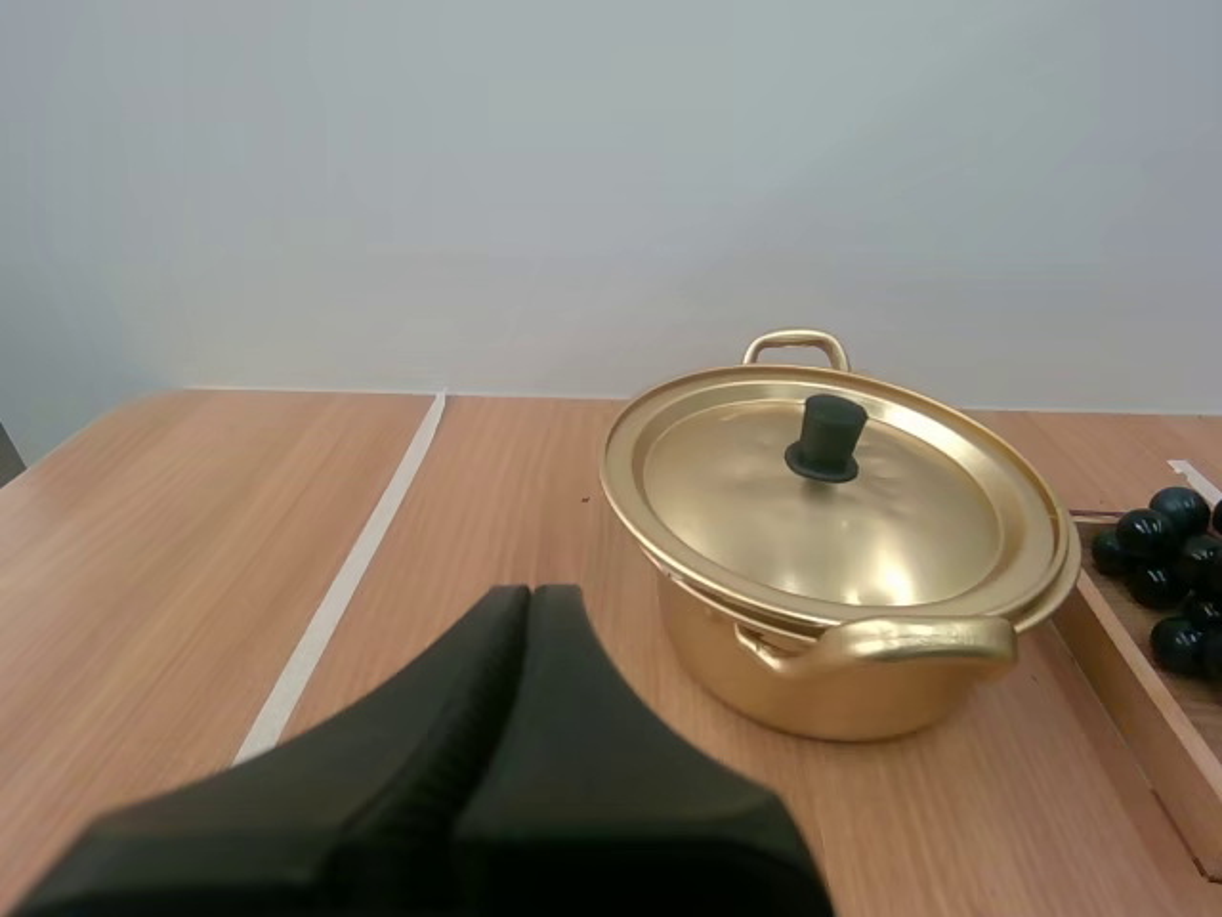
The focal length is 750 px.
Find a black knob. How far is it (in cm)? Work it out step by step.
Location: (833, 421)
Endpoints: (819, 481), (831, 396)
Size in pixels = √((831 − 819)² + (481 − 396)²) = 86 px
Real size ≈ 3.2 cm
Distance from the camera = focal length × real size / size in pixels = 750 × 3.2 / 86 = 27.9 cm
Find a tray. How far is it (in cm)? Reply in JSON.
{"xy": [1169, 715], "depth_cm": 24.8}
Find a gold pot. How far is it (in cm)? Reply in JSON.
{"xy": [854, 549], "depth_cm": 24.6}
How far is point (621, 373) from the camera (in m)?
0.488
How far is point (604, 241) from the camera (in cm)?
44.1
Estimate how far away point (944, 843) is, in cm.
23.5
